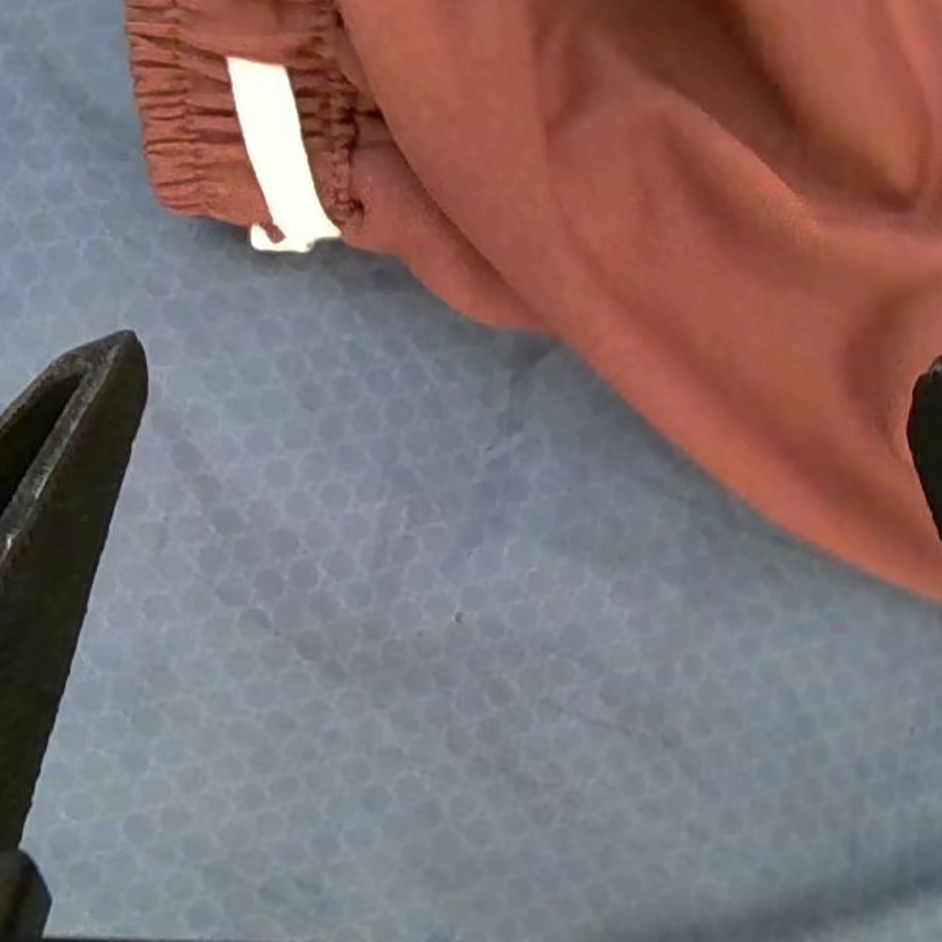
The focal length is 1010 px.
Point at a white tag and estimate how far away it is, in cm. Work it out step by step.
Position in the image: (263, 89)
Opposite edges: (271, 65), (296, 252)
Size in the image = sqrt((296 - 271)^2 + (252 - 65)^2) = 189 px
Real size ≈ 3.6 cm
Depth = focal length * real size / size in the image = 1010 * 3.6 / 189 = 19.2 cm
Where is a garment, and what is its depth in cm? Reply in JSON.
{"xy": [728, 105], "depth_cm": 19.5}
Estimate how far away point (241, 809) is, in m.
0.216
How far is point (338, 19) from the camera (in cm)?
17.6
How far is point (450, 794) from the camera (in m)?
0.226
